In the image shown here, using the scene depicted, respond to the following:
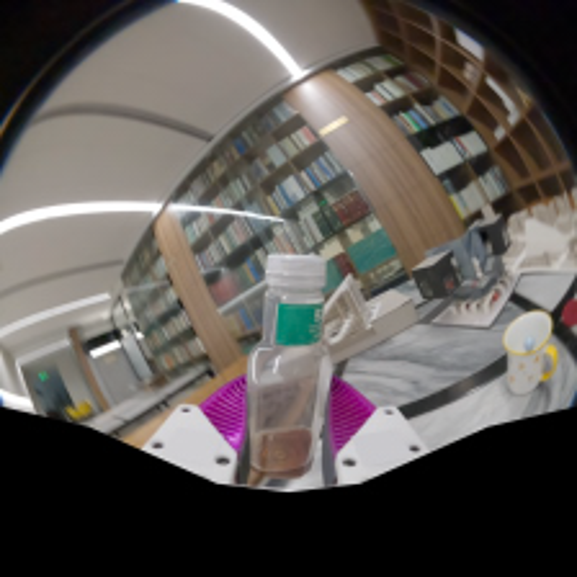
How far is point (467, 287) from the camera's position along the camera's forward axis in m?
0.459

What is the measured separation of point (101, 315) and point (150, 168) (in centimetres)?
566.2

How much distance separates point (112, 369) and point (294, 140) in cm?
788.6

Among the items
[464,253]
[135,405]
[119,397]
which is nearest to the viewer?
[464,253]

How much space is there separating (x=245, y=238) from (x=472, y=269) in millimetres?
2438

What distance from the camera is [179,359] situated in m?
3.775

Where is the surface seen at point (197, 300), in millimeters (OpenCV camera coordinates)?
(-1357, 182, 3142)

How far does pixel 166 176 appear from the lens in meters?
2.634

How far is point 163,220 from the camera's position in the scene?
3.184 m

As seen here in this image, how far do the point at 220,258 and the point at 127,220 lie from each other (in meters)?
1.982

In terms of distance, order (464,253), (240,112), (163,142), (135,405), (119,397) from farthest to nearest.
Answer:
(119,397)
(240,112)
(163,142)
(135,405)
(464,253)

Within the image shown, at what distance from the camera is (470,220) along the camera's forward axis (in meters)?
1.753

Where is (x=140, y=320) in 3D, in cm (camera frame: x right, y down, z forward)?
(-331.9, 73.6, 419.9)

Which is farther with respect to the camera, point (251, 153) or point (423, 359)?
point (251, 153)

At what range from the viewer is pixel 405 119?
157.1cm

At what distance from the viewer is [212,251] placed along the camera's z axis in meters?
2.853

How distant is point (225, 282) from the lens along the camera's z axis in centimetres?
285.5

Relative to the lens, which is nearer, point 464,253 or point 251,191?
point 464,253

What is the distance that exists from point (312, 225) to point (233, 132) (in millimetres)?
1722

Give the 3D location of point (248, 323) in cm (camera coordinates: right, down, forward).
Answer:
(-51.4, 45.3, 282.6)

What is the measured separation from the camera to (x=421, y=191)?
67.64 inches

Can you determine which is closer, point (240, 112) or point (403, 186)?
point (403, 186)

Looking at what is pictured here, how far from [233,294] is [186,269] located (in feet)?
3.049
